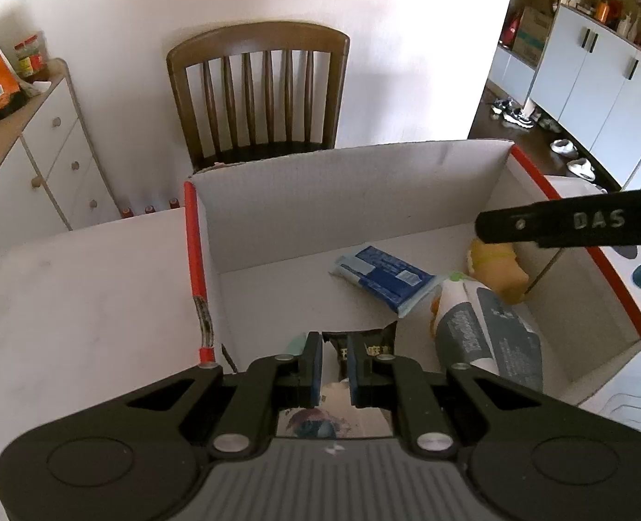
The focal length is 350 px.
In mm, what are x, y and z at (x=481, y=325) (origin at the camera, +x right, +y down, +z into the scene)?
(105, 43, 207)

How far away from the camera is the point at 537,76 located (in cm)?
185.0

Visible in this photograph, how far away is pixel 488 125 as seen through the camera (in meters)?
2.035

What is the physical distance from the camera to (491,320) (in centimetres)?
21.6

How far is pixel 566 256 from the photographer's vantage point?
23.3cm

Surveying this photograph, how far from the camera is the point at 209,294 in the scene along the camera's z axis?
189mm

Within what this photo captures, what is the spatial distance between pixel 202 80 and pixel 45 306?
0.719m

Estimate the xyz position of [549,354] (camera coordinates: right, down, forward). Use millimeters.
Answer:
(208, 87, 258)

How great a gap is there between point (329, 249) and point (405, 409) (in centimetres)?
25.1

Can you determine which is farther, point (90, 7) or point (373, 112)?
point (373, 112)

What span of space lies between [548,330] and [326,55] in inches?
32.03

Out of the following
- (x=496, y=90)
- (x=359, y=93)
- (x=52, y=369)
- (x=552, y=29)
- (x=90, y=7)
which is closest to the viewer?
(x=52, y=369)

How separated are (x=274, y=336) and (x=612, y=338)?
27.0cm

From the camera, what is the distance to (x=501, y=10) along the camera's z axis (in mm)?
772

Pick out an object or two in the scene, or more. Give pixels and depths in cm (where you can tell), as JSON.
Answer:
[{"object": "wooden chair", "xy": [258, 88], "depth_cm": 85.0}, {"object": "small dark snack packet", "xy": [370, 343]}, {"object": "yellow toy", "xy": [499, 269], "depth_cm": 26.2}, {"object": "blue tissue pack", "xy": [383, 280], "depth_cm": 26.9}, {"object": "white cardboard box", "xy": [337, 195], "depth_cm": 26.6}, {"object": "white drawer cabinet", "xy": [50, 156], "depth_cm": 57.3}]

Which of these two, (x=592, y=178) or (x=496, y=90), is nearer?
(x=592, y=178)

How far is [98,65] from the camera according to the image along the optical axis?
654mm

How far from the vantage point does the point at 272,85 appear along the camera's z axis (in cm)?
85.2
